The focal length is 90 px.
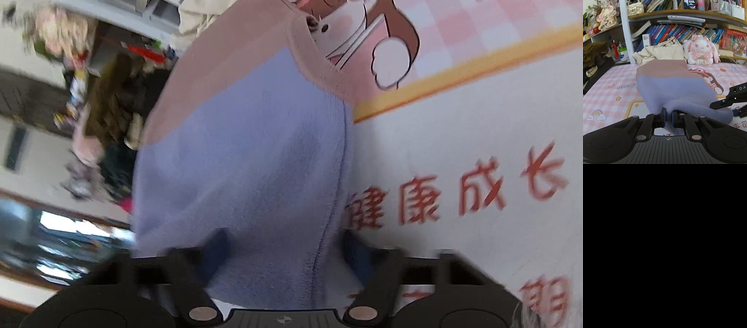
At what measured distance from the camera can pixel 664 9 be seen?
18.81 inches

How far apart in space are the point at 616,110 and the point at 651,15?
23.18 inches

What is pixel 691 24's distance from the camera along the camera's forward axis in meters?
0.482

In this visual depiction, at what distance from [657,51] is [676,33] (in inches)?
7.02

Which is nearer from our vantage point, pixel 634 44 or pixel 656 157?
pixel 656 157

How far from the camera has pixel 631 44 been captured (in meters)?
0.550

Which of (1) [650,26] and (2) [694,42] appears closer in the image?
(2) [694,42]

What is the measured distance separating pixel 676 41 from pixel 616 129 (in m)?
0.590

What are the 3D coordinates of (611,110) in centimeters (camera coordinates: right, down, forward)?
(-19.7, 9.8, 29.0)

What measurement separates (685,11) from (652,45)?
0.962 feet

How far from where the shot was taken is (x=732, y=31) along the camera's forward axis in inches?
18.64

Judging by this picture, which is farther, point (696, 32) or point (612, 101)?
point (696, 32)

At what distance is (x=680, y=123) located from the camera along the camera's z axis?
0.091 m

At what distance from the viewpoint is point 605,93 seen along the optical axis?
1.230 feet

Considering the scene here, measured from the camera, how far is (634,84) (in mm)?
410

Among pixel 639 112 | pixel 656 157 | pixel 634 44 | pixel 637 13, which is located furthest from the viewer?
pixel 634 44

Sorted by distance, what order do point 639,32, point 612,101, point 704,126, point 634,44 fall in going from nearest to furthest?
point 704,126
point 612,101
point 639,32
point 634,44

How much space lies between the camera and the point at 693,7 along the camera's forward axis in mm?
422

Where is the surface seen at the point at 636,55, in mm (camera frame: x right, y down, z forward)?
(-176, -164, 541)

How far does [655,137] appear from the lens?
59 millimetres

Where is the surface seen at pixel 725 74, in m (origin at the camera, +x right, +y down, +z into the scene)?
(0.315, -0.045, 0.416)

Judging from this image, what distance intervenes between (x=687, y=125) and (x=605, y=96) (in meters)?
0.401

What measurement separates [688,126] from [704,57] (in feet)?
1.596
